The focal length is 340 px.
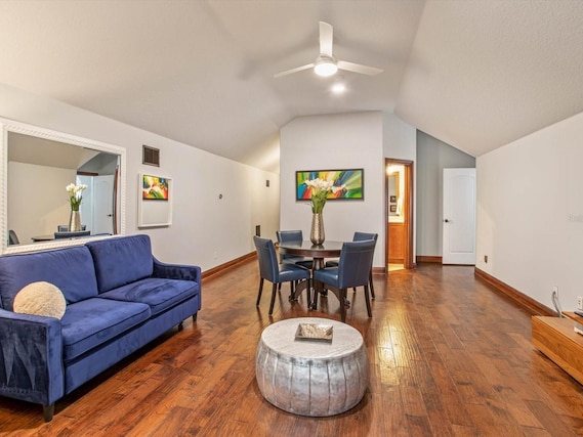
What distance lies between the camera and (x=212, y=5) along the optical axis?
2.72 meters

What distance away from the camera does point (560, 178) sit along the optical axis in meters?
3.44

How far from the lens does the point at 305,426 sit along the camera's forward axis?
1826 millimetres

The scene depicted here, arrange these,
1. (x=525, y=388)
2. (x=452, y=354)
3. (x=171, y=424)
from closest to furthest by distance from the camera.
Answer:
(x=171, y=424)
(x=525, y=388)
(x=452, y=354)

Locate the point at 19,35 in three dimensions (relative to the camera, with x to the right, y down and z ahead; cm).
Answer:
(-182, -123, 218)

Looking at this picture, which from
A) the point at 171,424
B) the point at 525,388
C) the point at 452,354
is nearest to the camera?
the point at 171,424

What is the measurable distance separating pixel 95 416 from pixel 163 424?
0.42m

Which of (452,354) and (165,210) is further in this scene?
(165,210)

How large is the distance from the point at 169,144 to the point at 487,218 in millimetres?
4978

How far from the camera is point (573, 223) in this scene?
3.25 m

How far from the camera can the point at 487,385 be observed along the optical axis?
2270mm

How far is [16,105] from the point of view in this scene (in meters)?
2.54

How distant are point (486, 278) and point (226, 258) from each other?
4.47m

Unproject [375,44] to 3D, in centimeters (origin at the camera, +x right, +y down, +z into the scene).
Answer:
(88, -184, 359)

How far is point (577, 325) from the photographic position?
8.16 ft

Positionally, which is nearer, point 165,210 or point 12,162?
point 12,162

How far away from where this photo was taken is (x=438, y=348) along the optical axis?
286cm

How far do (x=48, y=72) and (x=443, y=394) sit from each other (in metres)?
3.66

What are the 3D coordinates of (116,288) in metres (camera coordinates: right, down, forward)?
(-1.57, 0.62, 2.94)

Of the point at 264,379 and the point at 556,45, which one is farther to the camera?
the point at 556,45

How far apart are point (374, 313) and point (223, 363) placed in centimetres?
191

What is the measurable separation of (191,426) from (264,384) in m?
0.46

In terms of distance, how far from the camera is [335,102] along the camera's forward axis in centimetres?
554
